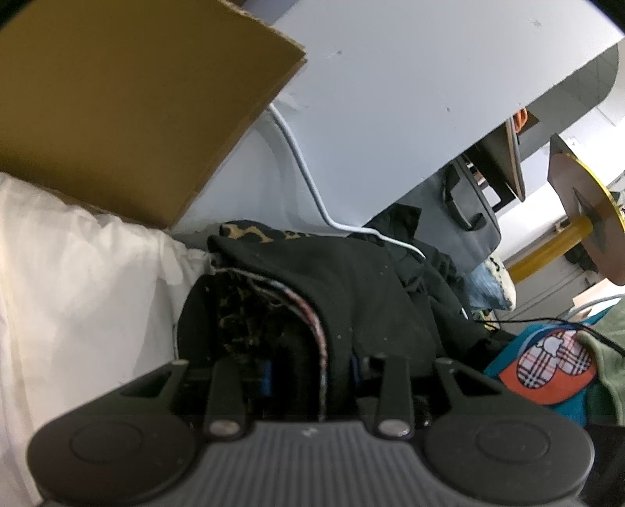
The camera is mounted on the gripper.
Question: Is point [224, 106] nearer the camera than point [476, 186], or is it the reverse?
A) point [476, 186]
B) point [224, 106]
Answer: B) point [224, 106]

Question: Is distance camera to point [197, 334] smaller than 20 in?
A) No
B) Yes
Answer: B) Yes

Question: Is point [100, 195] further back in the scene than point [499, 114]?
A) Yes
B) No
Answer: B) No

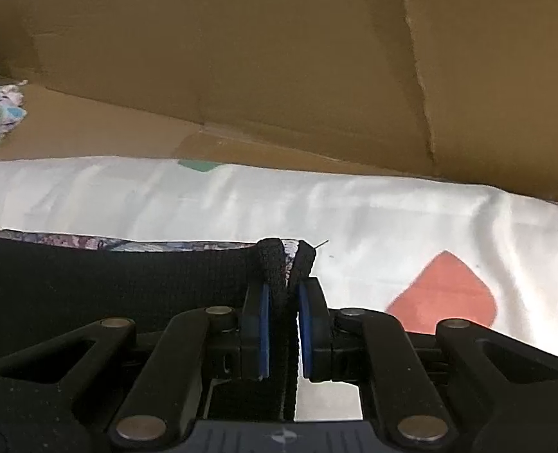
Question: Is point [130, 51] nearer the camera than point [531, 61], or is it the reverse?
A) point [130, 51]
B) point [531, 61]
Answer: B) point [531, 61]

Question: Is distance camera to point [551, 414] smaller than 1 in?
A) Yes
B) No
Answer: B) No

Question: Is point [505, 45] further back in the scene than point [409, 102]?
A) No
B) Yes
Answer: A) No

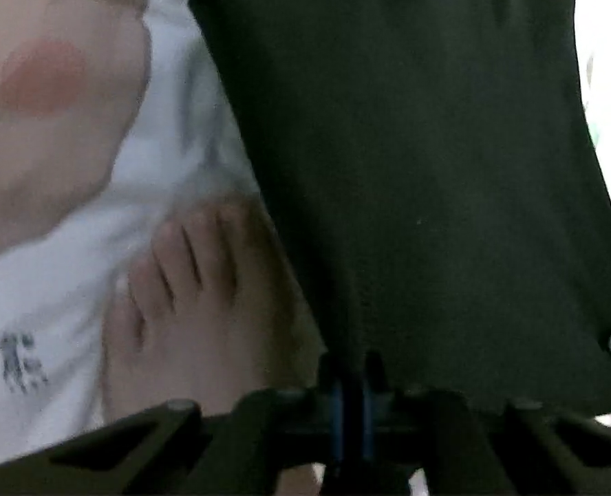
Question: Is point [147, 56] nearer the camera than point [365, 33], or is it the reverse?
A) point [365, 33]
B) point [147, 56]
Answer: B) point [147, 56]

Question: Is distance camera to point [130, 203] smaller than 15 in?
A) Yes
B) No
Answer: A) Yes

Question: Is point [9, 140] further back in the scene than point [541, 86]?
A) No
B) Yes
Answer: A) No

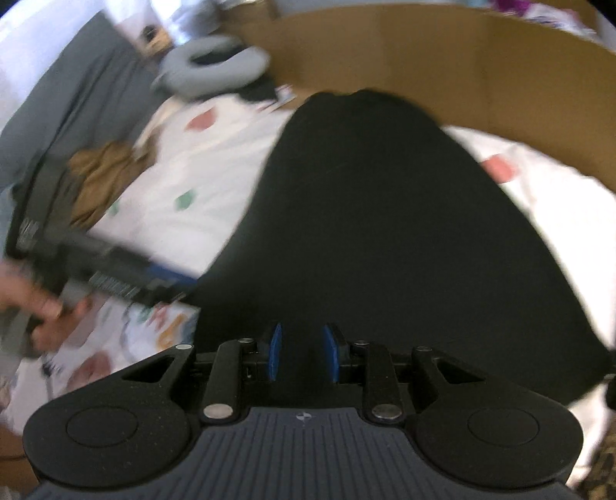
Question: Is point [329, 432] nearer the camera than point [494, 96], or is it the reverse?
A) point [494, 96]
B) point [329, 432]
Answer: B) point [329, 432]

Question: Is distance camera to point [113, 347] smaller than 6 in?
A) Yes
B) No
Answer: B) No

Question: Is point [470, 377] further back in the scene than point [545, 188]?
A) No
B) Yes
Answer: A) No

